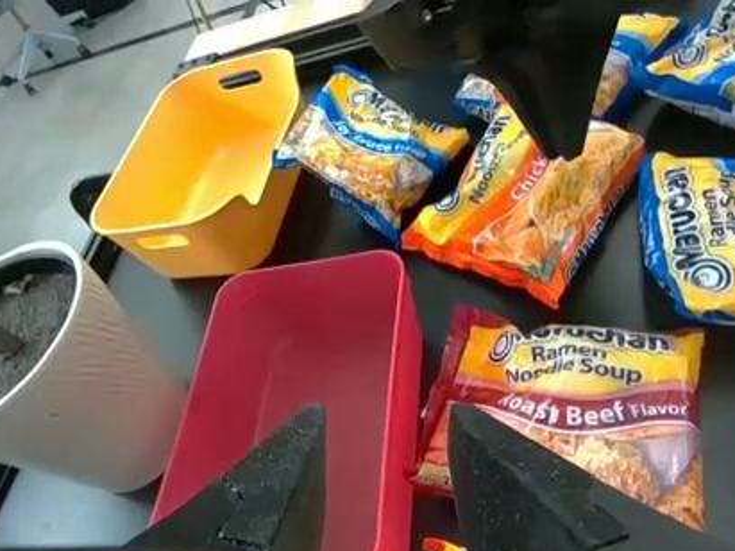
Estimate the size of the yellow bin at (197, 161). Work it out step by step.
Actual size ≈ 22.1 cm
Edge pixels: (157, 270), (285, 51)
Size in the image = √((285 − 157)² + (270 − 51)²) = 254 px
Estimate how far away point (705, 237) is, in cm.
30.2
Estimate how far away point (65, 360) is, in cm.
30.0
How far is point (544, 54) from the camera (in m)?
0.281
